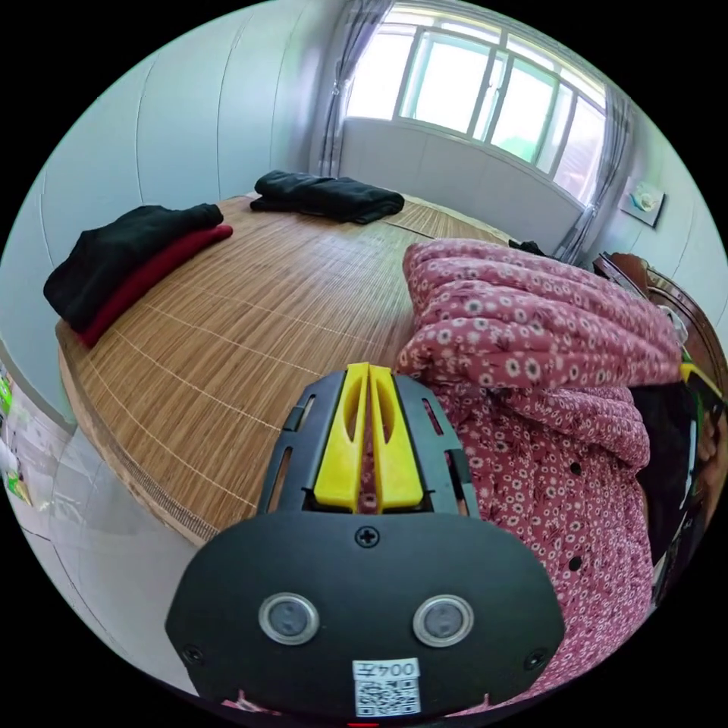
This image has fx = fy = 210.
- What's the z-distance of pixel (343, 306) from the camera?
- 0.308 meters
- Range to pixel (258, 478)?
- 0.155 meters
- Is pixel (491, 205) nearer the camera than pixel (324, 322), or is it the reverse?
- pixel (324, 322)
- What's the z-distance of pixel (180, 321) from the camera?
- 0.237 meters
